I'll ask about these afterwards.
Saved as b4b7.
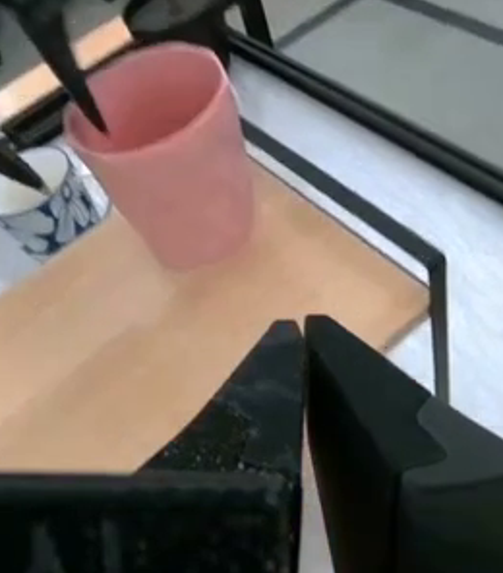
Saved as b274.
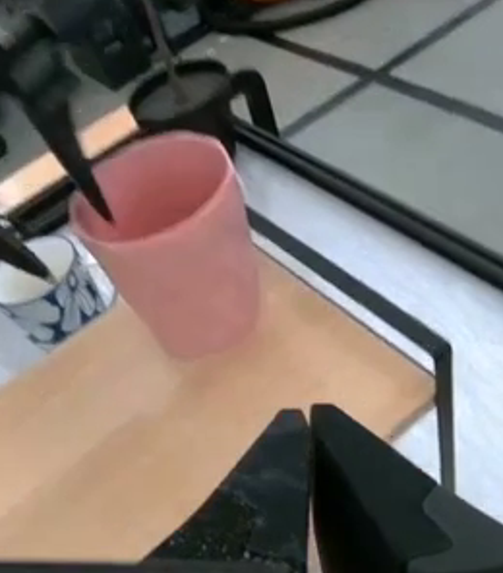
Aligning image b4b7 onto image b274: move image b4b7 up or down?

down

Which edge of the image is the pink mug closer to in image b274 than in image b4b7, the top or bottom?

bottom

